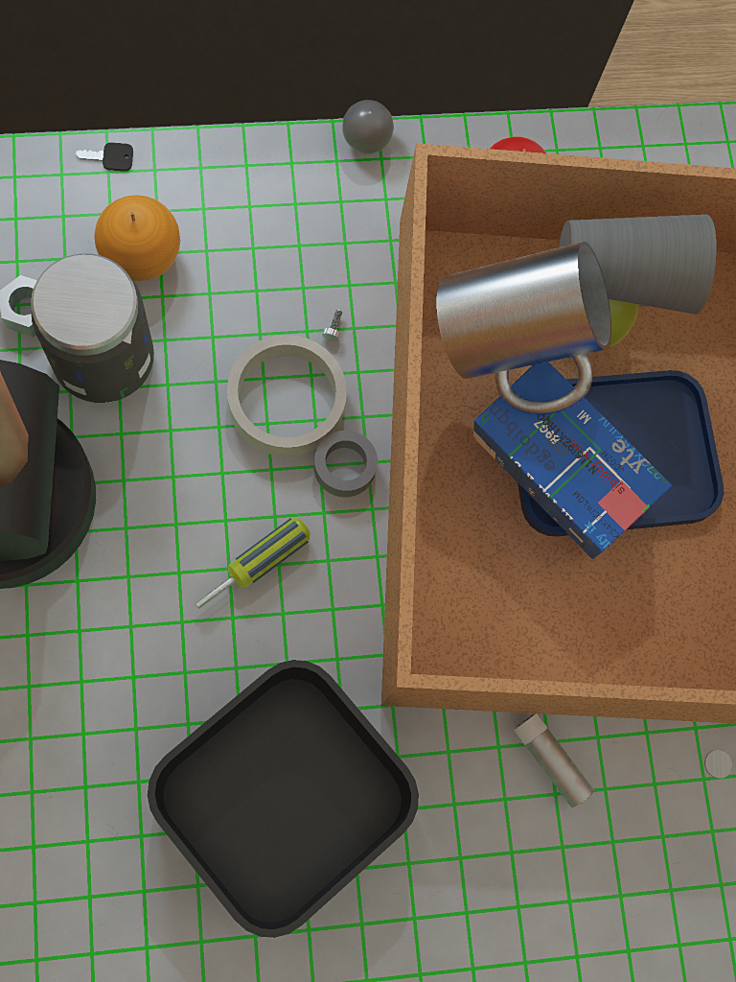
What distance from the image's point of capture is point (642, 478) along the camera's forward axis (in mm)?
893

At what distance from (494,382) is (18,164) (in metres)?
0.429

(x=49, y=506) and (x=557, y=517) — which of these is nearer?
(x=49, y=506)

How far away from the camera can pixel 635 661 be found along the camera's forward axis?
3.126 feet

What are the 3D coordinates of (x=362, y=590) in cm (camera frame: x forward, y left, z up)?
(95.5, 0.4, -7.6)

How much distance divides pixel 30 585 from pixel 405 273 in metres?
0.367

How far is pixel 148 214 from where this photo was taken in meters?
0.959

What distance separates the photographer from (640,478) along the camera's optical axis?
2.929 feet

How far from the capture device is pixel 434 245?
103.3 centimetres

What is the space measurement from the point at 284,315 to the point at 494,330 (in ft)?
0.718

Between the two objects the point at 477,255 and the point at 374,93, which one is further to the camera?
the point at 374,93

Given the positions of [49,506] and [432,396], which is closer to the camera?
[49,506]

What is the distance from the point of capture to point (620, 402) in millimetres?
1005

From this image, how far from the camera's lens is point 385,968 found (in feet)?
2.899

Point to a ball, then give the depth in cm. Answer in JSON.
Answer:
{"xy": [367, 127], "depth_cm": 101.7}

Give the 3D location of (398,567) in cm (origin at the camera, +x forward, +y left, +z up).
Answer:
(86.0, -2.1, -5.2)

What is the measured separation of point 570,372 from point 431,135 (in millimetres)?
239

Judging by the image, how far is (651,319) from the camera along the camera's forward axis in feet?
3.380
